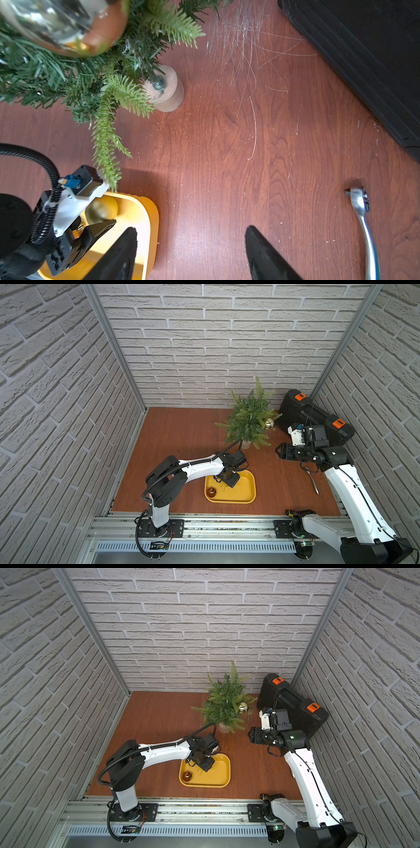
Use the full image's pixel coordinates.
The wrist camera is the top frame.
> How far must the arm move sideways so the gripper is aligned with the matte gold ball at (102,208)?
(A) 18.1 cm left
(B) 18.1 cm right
(A)
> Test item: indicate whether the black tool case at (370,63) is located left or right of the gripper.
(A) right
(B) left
(A)
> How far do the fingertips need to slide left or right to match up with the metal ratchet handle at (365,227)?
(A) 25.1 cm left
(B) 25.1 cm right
(B)
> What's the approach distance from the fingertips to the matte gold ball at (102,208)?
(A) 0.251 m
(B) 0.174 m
(B)
